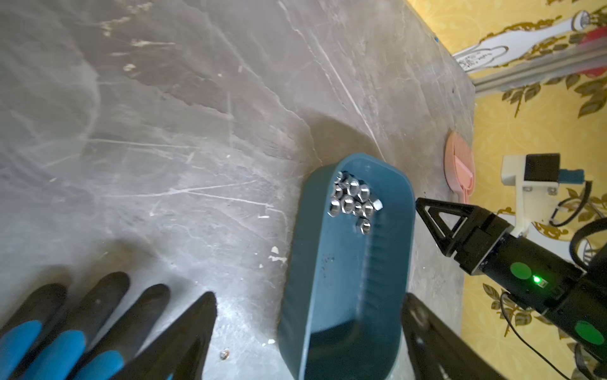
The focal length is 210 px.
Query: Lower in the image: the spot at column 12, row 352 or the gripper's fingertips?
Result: the spot at column 12, row 352
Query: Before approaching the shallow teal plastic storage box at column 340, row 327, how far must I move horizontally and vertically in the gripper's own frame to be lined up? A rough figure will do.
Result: 49 mm to the right, 211 mm down
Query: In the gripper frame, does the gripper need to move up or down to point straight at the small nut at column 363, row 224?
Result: down
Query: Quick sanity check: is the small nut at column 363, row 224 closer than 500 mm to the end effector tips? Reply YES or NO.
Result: YES
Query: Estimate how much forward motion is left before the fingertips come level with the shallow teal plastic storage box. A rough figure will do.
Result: about 116 mm
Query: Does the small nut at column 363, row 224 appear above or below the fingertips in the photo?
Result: above
